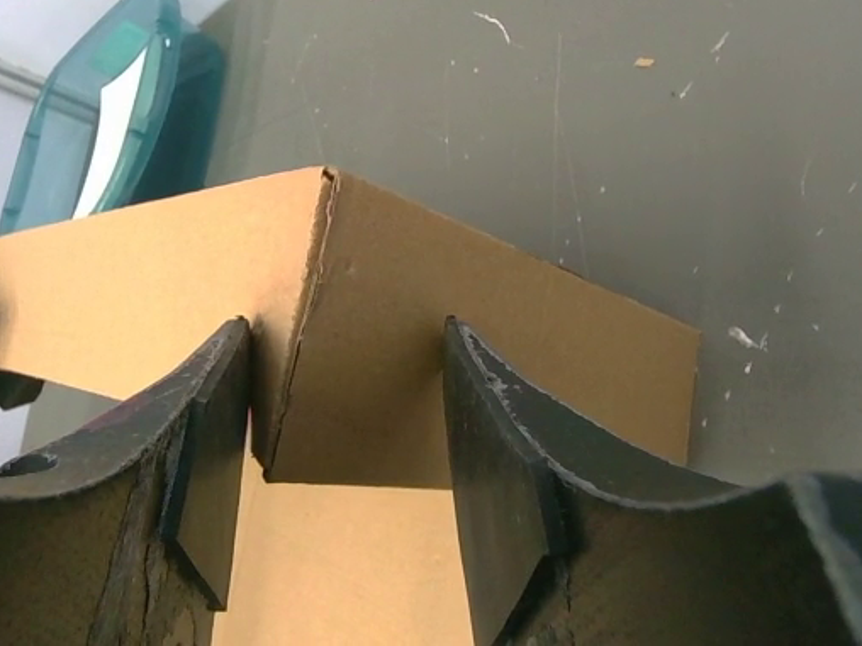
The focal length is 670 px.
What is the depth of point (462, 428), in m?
0.12
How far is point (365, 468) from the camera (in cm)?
13.7
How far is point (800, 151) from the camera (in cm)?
23.7
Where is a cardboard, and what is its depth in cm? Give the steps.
Pixel: (345, 273)
Endpoints: (289, 480), (399, 198)
Apparent size = √((399 - 289)² + (480 - 198)²) = 303 px
Physical size ≈ 6.2 cm
Depth = focal length · physical size / apparent size = 670 · 6.2 / 303 = 13.7 cm
